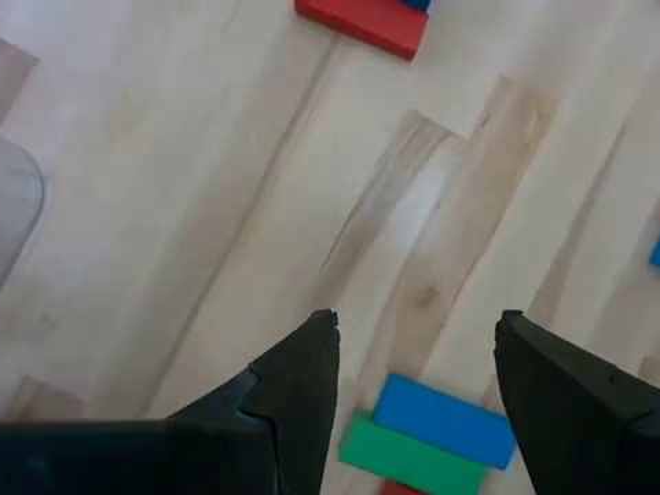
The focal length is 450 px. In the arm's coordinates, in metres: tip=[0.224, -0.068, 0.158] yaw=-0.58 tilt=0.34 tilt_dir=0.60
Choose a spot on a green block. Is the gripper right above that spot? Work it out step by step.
Green block: pixel (381, 451)
Where the gripper would land: (359, 274)
Error right in the image ≈ 0.012 m
Error up in the image ≈ -0.108 m
Image right, in the arm's axes = (cos(yaw), sin(yaw)) = (cos(-0.58), sin(-0.58)) = (0.836, -0.548)
Image up, in the arm's axes = (-sin(yaw), cos(yaw)) = (0.548, 0.836)
Move = error right · image right + error up · image up = 0.012 · (0.836, -0.548) + (-0.108) · (0.548, 0.836) = (-0.049, -0.097) m
Target = tip + move = (0.224, -0.068) + (-0.049, -0.097) = (0.175, -0.165) m
Distance to move = √((-0.049)² + (-0.097)²) = 0.109 m
Lined up (within 0.02 m)? 0.109 ≥ 0.02, so no
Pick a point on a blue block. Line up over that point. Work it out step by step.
Blue block: pixel (448, 424)
Where the gripper would land: (359, 274)
Error right in the image ≈ 0.053 m
Error up in the image ≈ -0.092 m
Image right, in the arm's axes = (cos(yaw), sin(yaw)) = (cos(-0.58), sin(-0.58)) = (0.836, -0.548)
Image up, in the arm's axes = (-sin(yaw), cos(yaw)) = (0.548, 0.836)
Move = error right · image right + error up · image up = 0.053 · (0.836, -0.548) + (-0.092) · (0.548, 0.836) = (-0.006, -0.106) m
Target = tip + move = (0.224, -0.068) + (-0.006, -0.106) = (0.218, -0.174) m
Distance to move = √((-0.006)² + (-0.106)²) = 0.106 m
Lined up already (within 0.02 m)? 0.106 ≥ 0.02, so no
